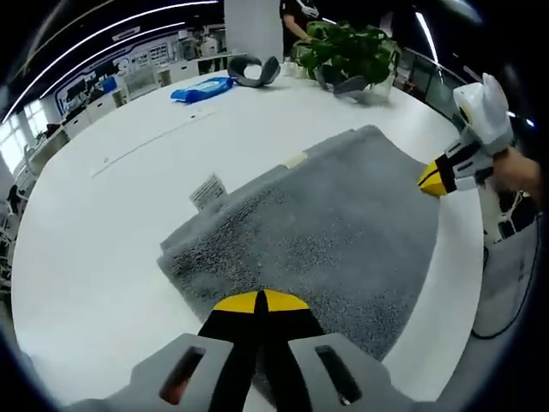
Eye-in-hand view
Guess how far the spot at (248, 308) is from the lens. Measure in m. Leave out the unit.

0.083

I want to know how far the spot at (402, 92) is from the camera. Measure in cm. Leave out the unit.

94.8

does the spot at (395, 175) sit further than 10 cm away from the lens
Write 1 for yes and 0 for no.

1

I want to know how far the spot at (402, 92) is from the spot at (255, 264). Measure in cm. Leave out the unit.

171.3

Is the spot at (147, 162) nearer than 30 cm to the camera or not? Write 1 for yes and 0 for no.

1

